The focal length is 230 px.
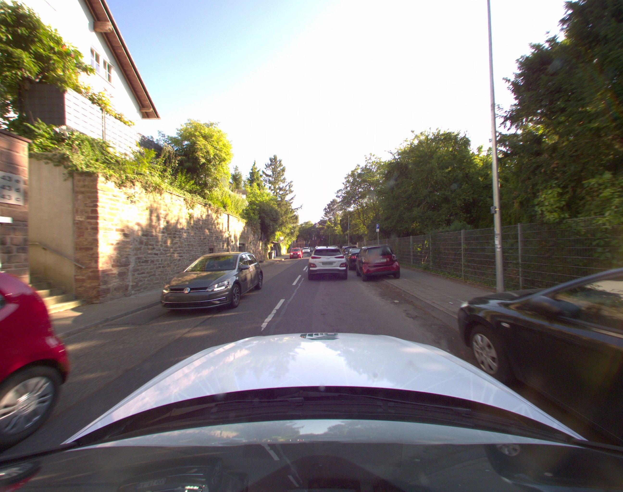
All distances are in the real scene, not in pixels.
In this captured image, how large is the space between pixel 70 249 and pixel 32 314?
637 cm

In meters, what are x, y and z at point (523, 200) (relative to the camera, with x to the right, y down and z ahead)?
(5.75, -1.21, 6.46)

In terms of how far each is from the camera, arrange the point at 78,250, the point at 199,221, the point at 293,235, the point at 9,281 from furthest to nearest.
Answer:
the point at 293,235
the point at 199,221
the point at 78,250
the point at 9,281

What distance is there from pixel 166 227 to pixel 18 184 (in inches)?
177

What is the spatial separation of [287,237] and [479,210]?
3896 cm

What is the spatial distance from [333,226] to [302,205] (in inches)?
723

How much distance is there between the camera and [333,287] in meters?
8.55

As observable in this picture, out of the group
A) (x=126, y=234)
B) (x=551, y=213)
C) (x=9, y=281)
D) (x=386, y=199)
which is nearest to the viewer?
(x=9, y=281)

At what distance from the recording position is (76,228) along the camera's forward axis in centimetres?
657

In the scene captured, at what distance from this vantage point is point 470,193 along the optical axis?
13725 millimetres

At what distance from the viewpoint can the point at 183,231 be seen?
34.4 feet

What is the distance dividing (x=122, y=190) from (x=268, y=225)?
713 inches

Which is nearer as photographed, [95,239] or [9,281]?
[9,281]

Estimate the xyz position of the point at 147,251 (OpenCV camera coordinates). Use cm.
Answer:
(-599, 24, 832)

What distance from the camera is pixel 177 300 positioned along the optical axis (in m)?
5.40

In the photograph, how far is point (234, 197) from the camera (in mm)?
17441

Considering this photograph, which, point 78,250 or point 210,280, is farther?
point 78,250

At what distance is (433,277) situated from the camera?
995cm

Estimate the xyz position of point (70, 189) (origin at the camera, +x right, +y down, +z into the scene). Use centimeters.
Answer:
(-699, -156, 664)

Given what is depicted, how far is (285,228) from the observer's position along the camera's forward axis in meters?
50.8

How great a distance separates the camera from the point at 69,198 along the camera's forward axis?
659 centimetres

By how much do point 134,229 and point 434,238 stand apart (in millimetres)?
12086

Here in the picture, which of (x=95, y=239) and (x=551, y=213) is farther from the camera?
(x=95, y=239)
